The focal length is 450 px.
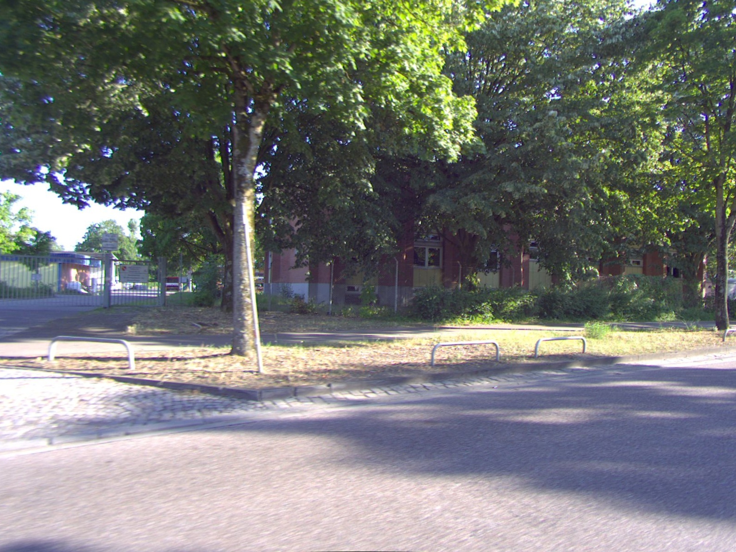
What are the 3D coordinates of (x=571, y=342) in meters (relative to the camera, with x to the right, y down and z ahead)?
(4.76, 1.50, 10.63)

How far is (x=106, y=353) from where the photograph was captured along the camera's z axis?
25.8 feet

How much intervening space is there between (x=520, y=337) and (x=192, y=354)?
7.95 metres

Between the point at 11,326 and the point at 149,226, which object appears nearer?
the point at 11,326

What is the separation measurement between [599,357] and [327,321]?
7.66 m

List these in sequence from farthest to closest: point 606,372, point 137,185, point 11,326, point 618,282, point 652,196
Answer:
point 618,282 → point 652,196 → point 137,185 → point 11,326 → point 606,372

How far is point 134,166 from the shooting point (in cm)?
1246

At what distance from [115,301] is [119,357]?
14.3 m

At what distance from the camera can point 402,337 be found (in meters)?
11.1

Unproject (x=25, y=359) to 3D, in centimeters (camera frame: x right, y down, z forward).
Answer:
(-531, 125, 700)

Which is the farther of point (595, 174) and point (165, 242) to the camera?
point (165, 242)

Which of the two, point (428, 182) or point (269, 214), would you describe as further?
point (428, 182)

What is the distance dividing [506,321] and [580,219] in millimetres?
4661

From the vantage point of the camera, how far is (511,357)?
27.8 feet

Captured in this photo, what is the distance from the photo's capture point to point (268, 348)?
8.36 metres

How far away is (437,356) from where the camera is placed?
27.6ft

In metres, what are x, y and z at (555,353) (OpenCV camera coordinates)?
(3.77, 1.49, 9.12)

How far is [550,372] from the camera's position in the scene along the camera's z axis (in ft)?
26.3

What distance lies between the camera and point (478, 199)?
45.4 ft

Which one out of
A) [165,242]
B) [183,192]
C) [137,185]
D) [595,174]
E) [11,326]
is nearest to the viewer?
[11,326]

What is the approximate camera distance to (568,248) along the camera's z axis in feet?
53.0

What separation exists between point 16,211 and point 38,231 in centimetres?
574

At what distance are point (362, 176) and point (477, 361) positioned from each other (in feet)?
22.2
